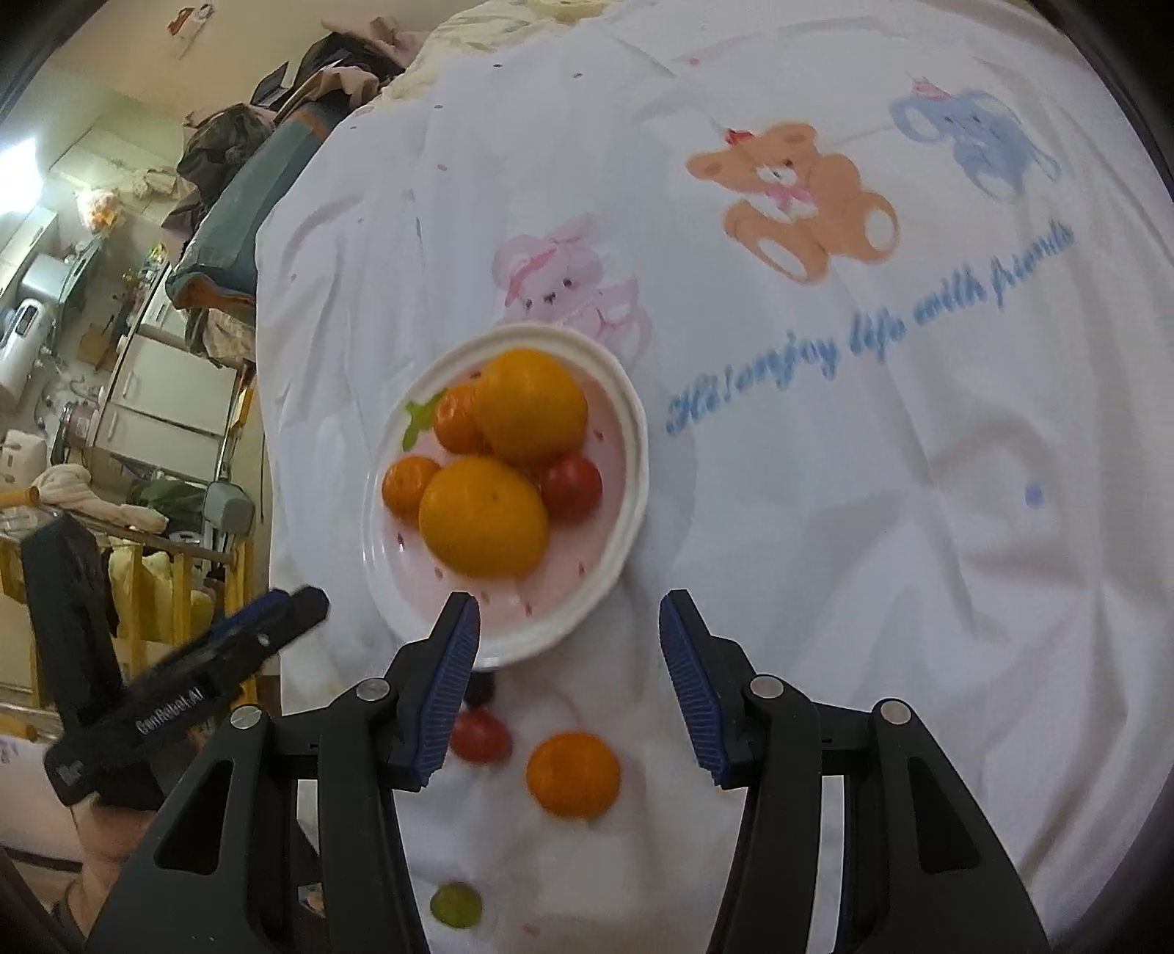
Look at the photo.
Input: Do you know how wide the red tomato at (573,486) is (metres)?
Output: 0.030 m
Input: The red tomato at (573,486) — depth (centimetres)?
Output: 21.4 cm
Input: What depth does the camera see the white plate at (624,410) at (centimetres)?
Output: 21.4 cm
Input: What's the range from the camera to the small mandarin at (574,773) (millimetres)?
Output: 170 mm
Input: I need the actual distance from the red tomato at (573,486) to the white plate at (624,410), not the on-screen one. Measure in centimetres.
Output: 4.4 cm
